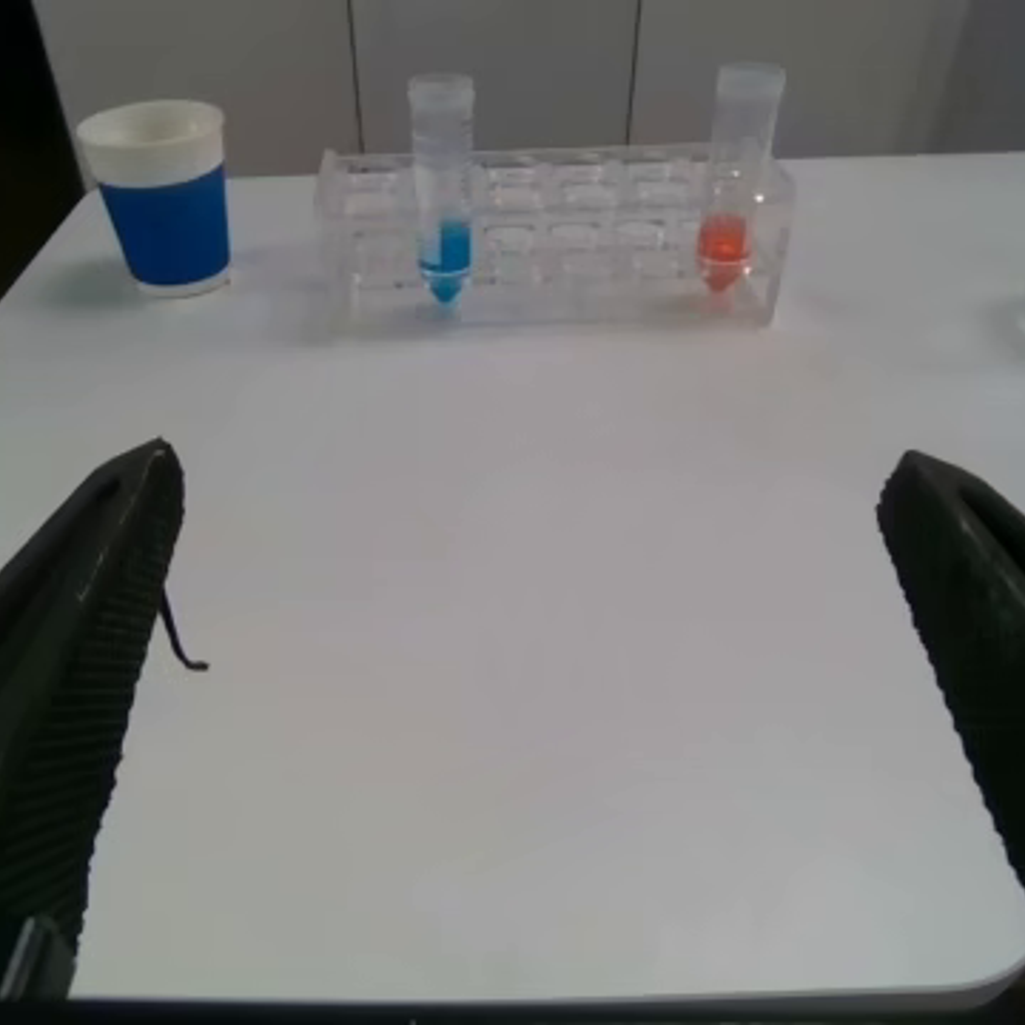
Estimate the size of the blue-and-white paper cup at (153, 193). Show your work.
True size ≈ 10.6 cm
Edges: (149, 104), (158, 294)
Size in the image = √((158 - 149)² + (294 - 104)²) = 190 px
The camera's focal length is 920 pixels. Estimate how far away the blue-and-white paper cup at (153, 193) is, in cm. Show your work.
Distance from the camera = focal length × true size / size in the image = 920 × 10.6 / 190 = 51.3 cm
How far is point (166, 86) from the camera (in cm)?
123.7
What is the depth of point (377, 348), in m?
0.477
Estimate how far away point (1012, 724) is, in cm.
8.7
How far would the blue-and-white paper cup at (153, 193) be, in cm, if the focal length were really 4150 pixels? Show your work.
Distance from the camera = focal length × true size / size in the image = 4150 × 10.6 / 190 = 231.5 cm
